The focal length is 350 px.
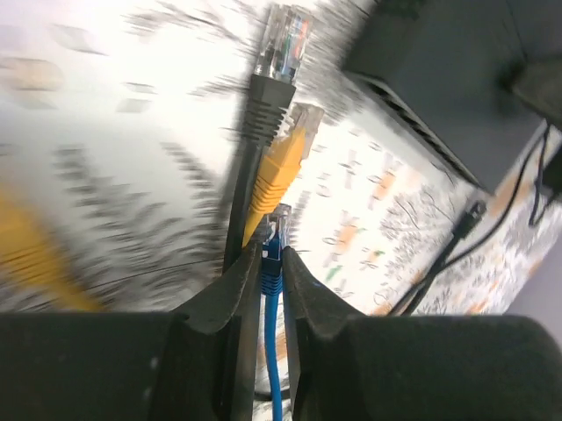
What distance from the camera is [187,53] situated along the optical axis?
9.9cm

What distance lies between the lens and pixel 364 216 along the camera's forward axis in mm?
194

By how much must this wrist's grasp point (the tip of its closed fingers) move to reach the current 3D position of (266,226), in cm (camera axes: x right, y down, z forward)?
(-0.2, -1.3, -1.0)

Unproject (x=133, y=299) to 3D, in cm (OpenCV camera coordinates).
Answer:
(-5.3, 3.3, 13.0)

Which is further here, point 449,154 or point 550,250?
point 550,250

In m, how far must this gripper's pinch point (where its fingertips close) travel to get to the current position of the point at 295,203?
0.026

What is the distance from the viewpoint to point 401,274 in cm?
26.4

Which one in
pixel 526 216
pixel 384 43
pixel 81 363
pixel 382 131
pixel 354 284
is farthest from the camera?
pixel 526 216

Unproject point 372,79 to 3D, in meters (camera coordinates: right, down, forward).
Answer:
(0.034, -0.047, 0.119)

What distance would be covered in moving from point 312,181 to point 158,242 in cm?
7.1

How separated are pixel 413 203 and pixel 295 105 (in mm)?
126

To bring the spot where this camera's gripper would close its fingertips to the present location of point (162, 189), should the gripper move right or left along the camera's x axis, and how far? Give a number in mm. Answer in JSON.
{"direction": "left", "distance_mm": 36}

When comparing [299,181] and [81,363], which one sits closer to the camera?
[81,363]

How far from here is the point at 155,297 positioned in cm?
13.6

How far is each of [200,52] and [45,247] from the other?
7.5 centimetres

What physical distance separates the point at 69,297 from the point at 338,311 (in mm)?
91

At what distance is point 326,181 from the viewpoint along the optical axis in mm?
161

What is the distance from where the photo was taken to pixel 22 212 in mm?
94

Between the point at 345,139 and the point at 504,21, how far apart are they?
7.7 cm

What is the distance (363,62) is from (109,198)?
98 millimetres

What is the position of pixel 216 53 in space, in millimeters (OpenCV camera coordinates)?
(-17, -48, 104)

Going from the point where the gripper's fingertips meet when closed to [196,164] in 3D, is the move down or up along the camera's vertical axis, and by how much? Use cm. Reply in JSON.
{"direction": "up", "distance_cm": 3.5}

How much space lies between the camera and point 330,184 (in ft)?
0.537

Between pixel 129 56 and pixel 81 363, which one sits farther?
pixel 129 56

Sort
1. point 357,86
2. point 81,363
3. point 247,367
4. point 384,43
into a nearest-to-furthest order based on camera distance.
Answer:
point 81,363 → point 247,367 → point 384,43 → point 357,86

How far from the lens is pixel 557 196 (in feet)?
1.137

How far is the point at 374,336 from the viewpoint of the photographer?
32mm
